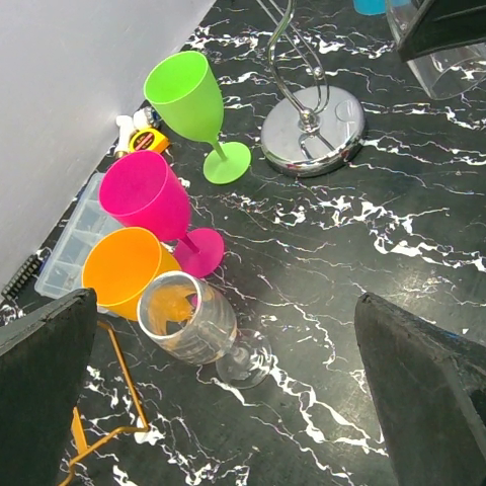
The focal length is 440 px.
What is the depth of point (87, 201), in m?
0.661
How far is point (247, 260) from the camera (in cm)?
55.7
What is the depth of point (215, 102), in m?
0.523
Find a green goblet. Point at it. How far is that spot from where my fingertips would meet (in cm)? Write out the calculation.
Where the fingertips would meet: pixel (224, 299), depth: about 14.9 cm
Green goblet: pixel (180, 86), depth: about 54.1 cm
Ahead = object depth - fingertip depth = 54.1 - 14.9 = 39.2 cm
Right of the fingertips: about -6.0 cm
Down from the fingertips: about -21.6 cm
Distance = sqrt(ahead^2 + right^2 + down^2) = sqrt(39.2^2 + (-6.0)^2 + (-21.6)^2) = 45.2 cm
